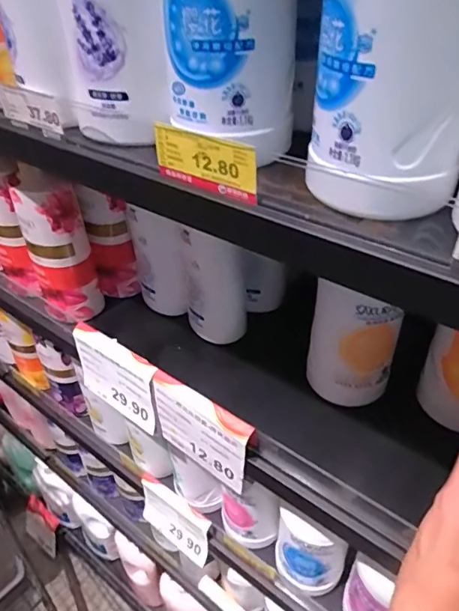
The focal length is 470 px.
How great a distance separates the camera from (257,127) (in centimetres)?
33.2

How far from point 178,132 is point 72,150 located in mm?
141

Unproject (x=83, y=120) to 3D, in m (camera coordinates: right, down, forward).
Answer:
(-0.123, -0.156, 0.397)

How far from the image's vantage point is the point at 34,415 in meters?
1.241

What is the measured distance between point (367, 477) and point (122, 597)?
122.0cm

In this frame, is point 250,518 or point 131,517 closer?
point 250,518

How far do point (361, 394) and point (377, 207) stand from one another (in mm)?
304

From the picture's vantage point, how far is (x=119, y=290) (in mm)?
721

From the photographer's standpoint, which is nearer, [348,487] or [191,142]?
[191,142]

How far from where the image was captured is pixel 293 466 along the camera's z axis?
48.5 cm

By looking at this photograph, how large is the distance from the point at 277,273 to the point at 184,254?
13.6cm

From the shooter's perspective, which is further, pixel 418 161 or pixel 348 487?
pixel 348 487

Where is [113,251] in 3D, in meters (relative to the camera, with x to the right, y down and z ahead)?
(-0.166, -0.077, 0.677)

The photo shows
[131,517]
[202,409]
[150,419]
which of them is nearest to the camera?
[202,409]

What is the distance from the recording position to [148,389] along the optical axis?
565 mm

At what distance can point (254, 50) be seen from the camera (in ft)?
0.981

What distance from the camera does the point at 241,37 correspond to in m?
0.292

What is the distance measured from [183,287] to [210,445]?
0.698 feet

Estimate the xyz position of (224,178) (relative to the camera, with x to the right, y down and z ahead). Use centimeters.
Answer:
(-0.3, -8.6, 32.1)

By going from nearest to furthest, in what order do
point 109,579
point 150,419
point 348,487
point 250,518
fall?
1. point 348,487
2. point 150,419
3. point 250,518
4. point 109,579

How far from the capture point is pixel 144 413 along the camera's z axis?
0.603 meters

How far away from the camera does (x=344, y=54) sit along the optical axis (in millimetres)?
247

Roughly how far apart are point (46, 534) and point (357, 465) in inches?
52.69
